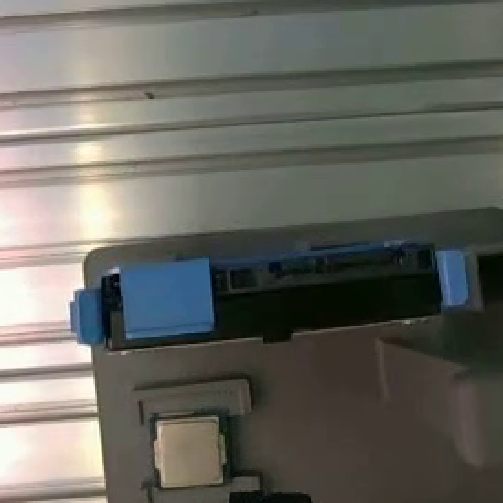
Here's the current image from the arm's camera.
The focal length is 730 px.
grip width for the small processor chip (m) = 0.03
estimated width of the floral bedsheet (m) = not in this picture
